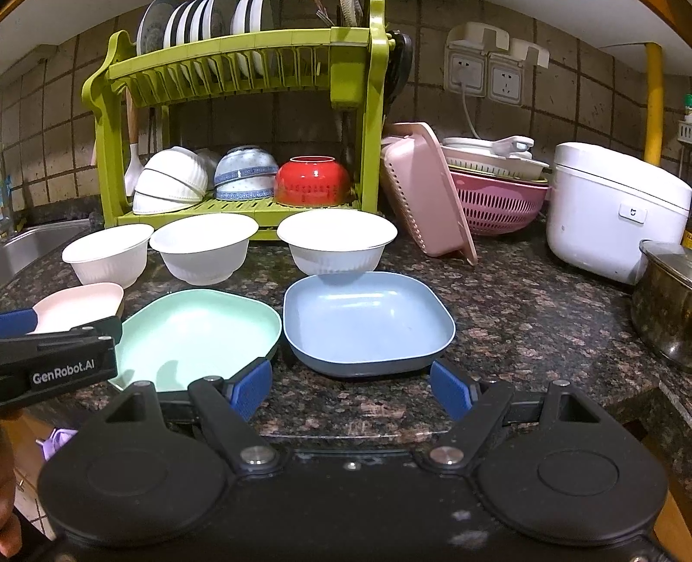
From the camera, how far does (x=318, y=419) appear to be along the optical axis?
0.610 feet

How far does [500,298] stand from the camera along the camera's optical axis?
1.103 feet

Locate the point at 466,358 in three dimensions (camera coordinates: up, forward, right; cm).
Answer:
(-6.0, 24.4, 8.9)

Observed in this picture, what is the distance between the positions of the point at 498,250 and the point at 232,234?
0.391 meters

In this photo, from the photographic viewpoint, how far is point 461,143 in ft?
1.555

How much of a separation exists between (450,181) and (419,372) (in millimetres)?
219

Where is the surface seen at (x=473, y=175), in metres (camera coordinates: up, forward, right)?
(0.164, 0.446, 0.180)

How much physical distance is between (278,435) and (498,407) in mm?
142

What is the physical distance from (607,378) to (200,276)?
0.406 metres

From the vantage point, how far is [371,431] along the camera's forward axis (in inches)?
7.10

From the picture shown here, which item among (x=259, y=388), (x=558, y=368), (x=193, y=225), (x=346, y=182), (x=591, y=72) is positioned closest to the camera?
(x=259, y=388)

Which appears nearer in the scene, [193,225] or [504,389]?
[504,389]

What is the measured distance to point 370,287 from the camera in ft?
1.035

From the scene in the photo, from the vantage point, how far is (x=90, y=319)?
24.7 centimetres

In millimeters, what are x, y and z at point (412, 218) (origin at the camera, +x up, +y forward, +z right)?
(83, 405, 74)

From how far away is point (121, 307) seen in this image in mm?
246

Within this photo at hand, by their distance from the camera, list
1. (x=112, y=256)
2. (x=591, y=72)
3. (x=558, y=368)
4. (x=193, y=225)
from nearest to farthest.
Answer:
(x=558, y=368) → (x=112, y=256) → (x=193, y=225) → (x=591, y=72)

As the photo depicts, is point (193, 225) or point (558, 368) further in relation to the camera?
point (193, 225)

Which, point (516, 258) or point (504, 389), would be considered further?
point (516, 258)

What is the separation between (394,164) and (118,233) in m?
0.372

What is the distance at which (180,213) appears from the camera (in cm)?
41.2

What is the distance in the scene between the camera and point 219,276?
1.054 ft

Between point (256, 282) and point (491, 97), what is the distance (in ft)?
2.075
